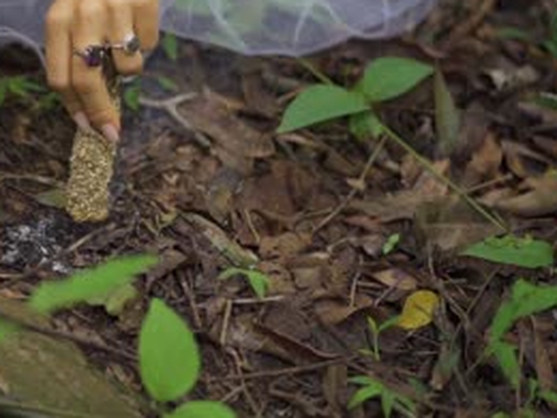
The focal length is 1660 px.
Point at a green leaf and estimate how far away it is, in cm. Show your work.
Pixel: (88, 284)
Endpoints: (31, 305), (155, 258)
Size in pixels = √((155 − 31)² + (305 − 258)²) = 133 px
Real size ≈ 7.4 cm
Depth = focal length × real size / size in pixels = 1660 × 7.4 / 133 = 92.4 cm
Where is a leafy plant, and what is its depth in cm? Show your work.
Pixel: (356, 97)
Endpoints: (279, 127), (431, 67)
Size in pixels = √((431 − 279)² + (127 − 67)²) = 163 px
Real size ≈ 13.3 cm
Depth = focal length × real size / size in pixels = 1660 × 13.3 / 163 = 135.4 cm
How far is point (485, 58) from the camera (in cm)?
146.4
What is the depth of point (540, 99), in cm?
141.0
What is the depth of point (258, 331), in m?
1.171
